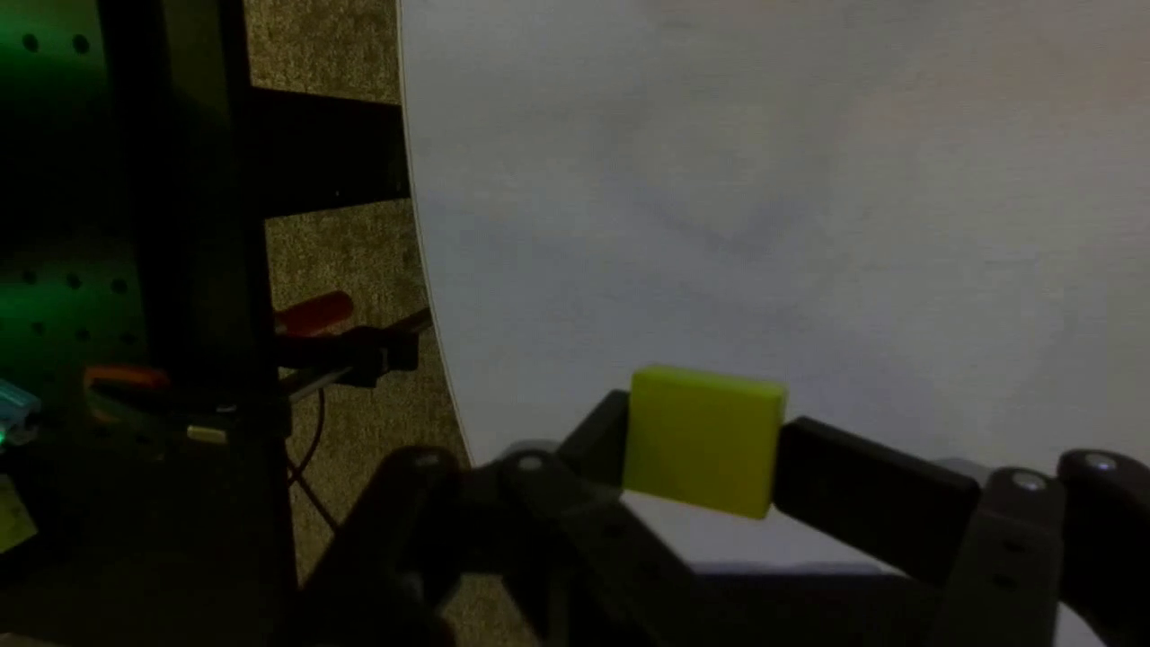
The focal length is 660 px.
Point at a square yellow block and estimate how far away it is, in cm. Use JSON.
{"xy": [704, 423], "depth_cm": 14.3}
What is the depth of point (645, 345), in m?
0.292
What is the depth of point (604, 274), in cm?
28.6
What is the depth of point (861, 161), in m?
0.253
